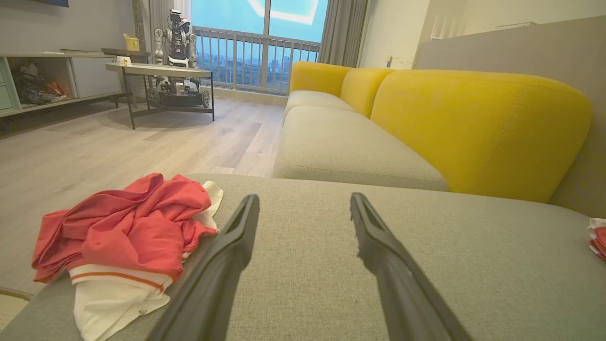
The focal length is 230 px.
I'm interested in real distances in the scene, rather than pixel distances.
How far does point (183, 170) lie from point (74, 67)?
5.047 ft

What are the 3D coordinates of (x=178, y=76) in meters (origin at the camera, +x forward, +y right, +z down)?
(1.796, -0.986, -0.826)

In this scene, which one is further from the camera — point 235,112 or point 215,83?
point 215,83

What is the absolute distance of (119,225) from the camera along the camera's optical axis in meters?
0.236

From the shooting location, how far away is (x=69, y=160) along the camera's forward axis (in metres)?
1.232

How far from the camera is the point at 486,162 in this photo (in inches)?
26.90

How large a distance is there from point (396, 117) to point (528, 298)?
1.132 m

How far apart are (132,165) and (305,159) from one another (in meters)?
1.117

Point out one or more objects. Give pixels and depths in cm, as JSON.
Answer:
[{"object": "garment", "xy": [128, 236], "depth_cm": 23.7}, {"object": "low table", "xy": [160, 71], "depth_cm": 173.0}]

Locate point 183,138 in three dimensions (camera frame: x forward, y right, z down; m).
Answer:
(1.774, -0.926, -0.327)

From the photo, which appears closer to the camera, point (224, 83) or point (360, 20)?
point (360, 20)

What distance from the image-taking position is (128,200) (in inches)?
10.48

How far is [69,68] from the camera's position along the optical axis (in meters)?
1.742

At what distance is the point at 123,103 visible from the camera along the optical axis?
8.232 feet

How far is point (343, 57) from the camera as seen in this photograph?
3525mm

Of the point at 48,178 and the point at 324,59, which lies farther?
the point at 324,59

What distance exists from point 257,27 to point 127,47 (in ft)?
6.216

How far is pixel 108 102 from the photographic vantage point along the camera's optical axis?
2493 millimetres
